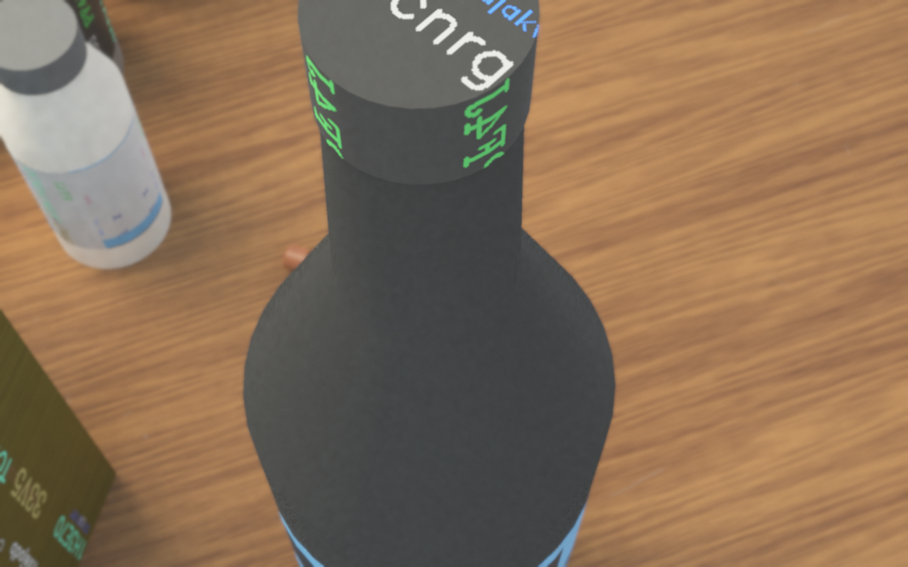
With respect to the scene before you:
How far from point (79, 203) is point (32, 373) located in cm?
9.8

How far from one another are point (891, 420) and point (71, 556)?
0.943 feet

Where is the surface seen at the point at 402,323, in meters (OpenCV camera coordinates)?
(-0.008, 0.006, 0.202)

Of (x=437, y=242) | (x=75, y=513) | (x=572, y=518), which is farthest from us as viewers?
(x=75, y=513)

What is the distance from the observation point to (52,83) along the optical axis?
1.284 feet

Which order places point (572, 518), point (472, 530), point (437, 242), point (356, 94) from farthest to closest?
point (572, 518)
point (472, 530)
point (437, 242)
point (356, 94)

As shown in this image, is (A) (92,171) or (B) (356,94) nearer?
(B) (356,94)

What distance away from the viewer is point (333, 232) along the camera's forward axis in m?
0.194

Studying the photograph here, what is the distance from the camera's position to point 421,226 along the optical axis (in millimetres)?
176

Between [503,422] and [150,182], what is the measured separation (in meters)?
0.271

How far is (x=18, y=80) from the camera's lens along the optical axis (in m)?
0.387

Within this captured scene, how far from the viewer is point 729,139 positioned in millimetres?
509

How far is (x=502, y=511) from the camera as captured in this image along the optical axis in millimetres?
238

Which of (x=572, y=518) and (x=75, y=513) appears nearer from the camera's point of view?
(x=572, y=518)

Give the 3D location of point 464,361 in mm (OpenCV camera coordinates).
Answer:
(2, 13, 211)

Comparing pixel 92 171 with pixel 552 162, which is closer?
pixel 92 171

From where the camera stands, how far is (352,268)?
19.6 cm

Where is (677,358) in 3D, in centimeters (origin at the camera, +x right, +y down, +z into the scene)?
(8.2, 2.7, 46.5)

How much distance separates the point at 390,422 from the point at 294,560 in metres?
0.226

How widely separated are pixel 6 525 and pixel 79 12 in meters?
0.200

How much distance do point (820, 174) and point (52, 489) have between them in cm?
30.9

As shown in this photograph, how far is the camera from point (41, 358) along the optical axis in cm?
46.4

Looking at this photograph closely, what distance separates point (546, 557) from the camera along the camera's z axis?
278mm
